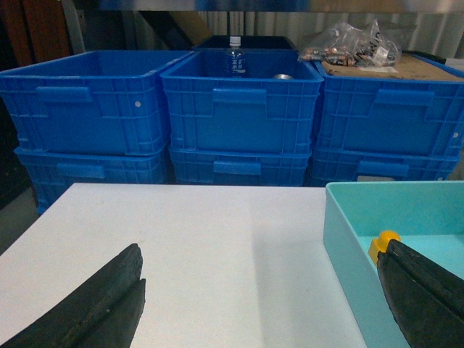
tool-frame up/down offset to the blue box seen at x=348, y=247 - down by 0.182 m
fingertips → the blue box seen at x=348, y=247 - 0.293 m
